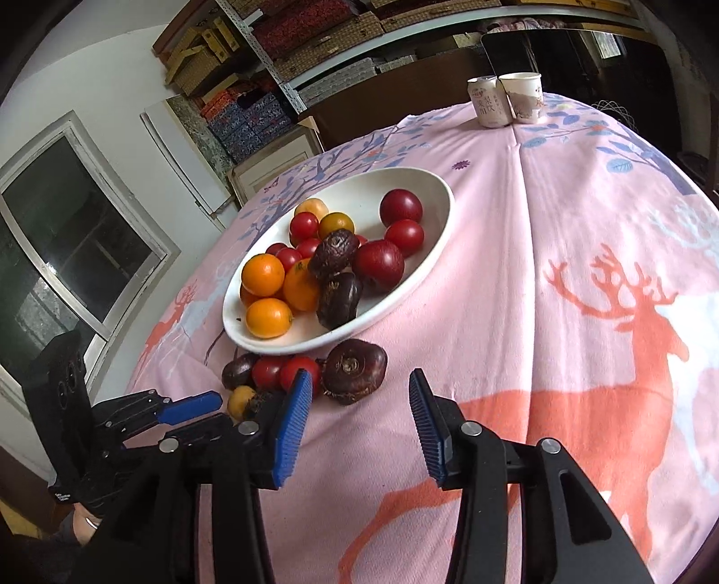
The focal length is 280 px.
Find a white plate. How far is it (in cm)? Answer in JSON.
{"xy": [358, 195], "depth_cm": 33.4}
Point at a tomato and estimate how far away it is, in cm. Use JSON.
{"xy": [405, 234], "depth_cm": 21.2}
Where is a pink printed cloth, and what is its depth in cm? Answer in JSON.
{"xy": [565, 313], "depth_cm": 13.6}
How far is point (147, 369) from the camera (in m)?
0.35
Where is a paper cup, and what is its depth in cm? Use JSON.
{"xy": [530, 112], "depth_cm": 29.7}
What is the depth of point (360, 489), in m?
0.13
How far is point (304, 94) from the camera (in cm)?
105.6
